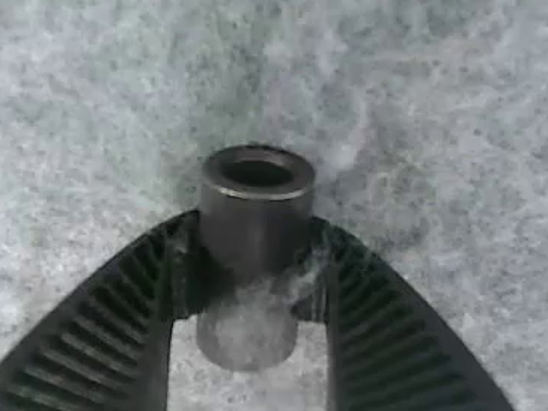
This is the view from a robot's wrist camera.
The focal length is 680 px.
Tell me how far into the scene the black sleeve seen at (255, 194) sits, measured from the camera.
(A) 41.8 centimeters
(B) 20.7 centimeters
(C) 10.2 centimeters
(C)
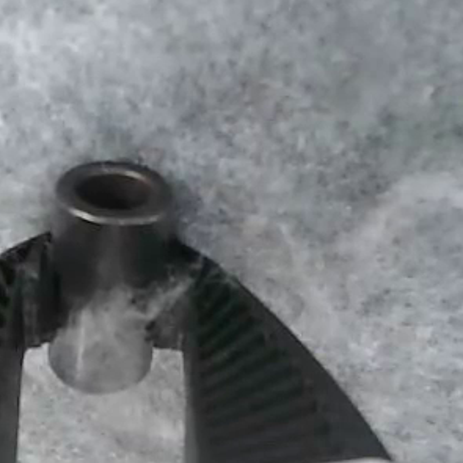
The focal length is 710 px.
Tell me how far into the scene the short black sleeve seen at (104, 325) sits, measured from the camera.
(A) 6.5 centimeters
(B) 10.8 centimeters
(B)
